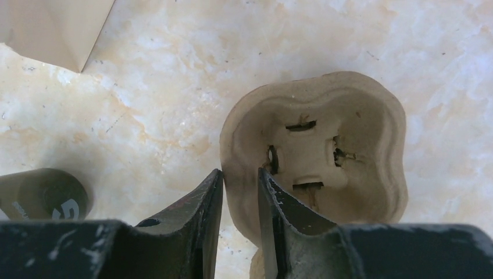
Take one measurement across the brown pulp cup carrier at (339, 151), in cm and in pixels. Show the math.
Physical size ≈ 10.4 cm
Edge pixels: (224, 172), (403, 140)
Apparent size = √((403 − 224)² + (172 − 140)²) = 182 px
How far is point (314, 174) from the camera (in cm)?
18.5
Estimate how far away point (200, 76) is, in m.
0.216
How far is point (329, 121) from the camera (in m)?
0.174
